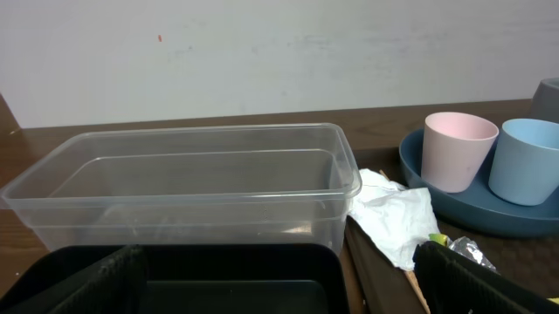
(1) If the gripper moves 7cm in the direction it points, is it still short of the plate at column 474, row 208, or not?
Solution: Yes.
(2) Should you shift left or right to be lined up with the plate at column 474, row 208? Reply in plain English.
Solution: From the hand's current position, the plate at column 474, row 208 is to the right.
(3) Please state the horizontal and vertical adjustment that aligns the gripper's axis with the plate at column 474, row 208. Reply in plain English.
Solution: To line the gripper up with the plate at column 474, row 208 in its own frame, it should move 19.2cm right and 9.5cm down.
